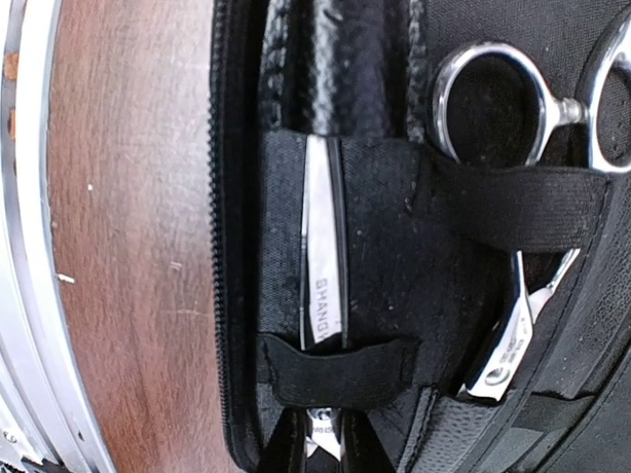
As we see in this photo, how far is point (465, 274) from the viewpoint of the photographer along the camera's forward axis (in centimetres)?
7.2

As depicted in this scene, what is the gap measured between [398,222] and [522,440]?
0.104 meters

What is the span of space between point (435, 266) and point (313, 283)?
26 millimetres

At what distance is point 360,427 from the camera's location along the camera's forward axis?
74 mm

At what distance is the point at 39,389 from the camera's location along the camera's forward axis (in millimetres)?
113

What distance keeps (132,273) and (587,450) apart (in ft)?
0.579

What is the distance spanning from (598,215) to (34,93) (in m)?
0.140

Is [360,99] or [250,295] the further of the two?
[250,295]

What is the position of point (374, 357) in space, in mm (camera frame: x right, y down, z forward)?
(14, 28, 78)

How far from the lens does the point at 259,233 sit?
7.0 centimetres

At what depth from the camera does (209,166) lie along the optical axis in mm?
71

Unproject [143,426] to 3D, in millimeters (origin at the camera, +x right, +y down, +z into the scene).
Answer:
(-69, 76, 114)

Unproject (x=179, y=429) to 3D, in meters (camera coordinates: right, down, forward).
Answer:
(-0.052, 0.073, 0.112)

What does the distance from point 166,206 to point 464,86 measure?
0.067 metres

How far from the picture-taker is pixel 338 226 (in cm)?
6.8

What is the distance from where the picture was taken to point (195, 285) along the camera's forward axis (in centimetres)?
8.3

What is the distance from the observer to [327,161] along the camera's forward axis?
63mm

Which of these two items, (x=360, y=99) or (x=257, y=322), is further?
(x=257, y=322)

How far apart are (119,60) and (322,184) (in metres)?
0.053

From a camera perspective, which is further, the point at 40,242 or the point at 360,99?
the point at 40,242

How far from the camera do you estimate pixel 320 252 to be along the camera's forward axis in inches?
2.77
